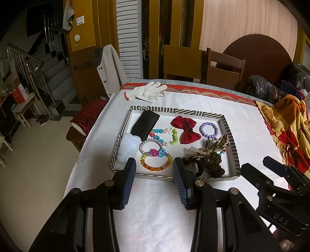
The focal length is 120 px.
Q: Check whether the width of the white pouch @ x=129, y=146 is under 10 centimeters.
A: Yes.
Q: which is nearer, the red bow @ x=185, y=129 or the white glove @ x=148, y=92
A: That would be the red bow.
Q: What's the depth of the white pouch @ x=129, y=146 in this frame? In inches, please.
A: Somewhere near 11.5 inches.
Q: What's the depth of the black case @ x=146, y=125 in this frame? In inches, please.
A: Approximately 13.6 inches.
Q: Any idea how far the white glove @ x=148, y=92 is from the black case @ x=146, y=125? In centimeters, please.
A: About 21.1 centimeters apart.
